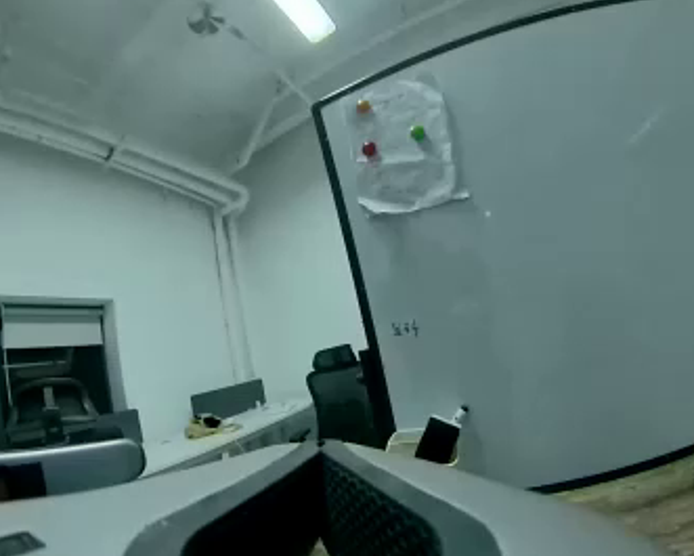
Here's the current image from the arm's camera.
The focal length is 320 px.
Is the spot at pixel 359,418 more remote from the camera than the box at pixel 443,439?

Yes.

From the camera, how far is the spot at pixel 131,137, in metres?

2.01 m.

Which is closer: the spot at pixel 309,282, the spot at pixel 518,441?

The spot at pixel 518,441.

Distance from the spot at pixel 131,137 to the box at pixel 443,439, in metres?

2.71 m.

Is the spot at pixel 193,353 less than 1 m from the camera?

No.

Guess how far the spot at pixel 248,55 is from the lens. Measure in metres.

2.33 m.

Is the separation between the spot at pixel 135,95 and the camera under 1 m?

No.

